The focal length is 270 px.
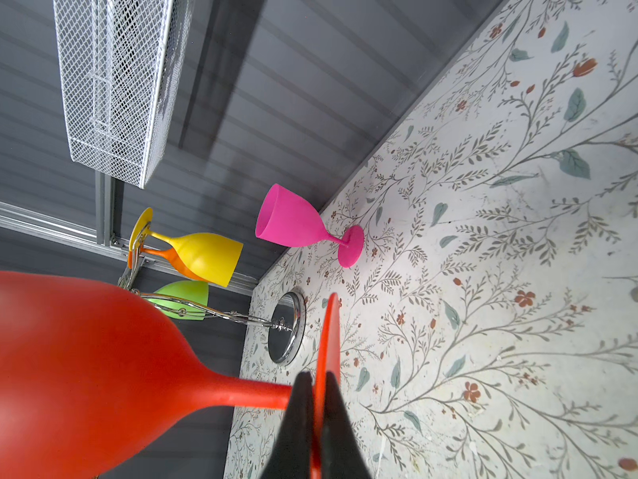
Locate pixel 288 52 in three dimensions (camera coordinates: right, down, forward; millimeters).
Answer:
(-48, -281, 425)

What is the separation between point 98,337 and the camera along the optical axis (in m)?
0.090

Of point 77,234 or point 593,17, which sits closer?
point 593,17

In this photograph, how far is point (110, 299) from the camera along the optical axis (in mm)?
100

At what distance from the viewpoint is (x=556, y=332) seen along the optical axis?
0.672 feet

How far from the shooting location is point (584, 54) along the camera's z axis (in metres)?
0.244

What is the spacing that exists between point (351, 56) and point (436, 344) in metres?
0.412

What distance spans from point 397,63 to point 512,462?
1.596ft

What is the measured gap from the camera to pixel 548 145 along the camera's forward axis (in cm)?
24.8

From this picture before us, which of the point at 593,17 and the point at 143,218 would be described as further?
the point at 143,218

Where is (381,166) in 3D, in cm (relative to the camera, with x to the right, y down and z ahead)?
(11.1, -12.4, 48.0)

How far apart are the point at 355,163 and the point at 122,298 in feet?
1.786

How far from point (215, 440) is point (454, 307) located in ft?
2.475

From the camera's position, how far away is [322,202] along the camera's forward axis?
0.687 m

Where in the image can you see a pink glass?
(292, 222)

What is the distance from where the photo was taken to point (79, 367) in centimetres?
8.6

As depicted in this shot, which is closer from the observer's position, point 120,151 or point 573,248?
point 573,248

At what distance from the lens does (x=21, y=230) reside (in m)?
0.708
